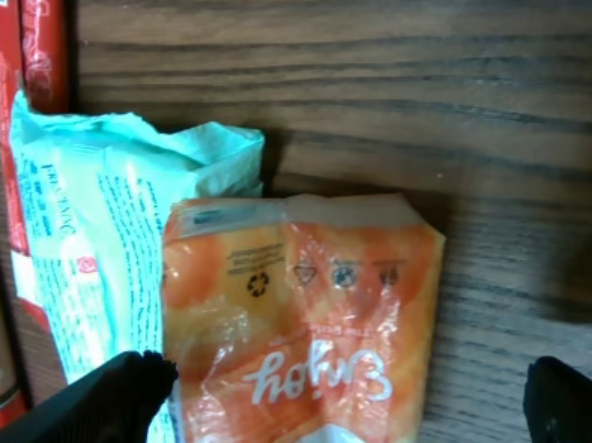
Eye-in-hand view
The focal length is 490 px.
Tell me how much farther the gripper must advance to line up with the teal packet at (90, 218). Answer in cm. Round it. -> About 4 cm.
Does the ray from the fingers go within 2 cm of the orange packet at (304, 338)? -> yes
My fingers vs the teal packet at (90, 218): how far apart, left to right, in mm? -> Maybe 64 mm to the left.
